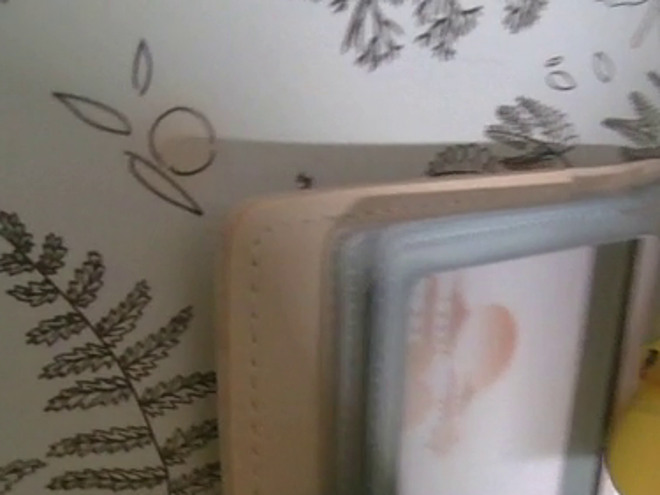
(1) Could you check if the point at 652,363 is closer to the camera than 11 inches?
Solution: Yes
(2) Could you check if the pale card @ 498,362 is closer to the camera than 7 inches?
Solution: Yes
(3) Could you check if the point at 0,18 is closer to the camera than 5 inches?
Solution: Yes
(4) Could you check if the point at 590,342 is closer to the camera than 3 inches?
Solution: No
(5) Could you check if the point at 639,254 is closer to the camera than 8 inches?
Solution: Yes
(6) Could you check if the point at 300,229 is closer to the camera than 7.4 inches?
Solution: Yes
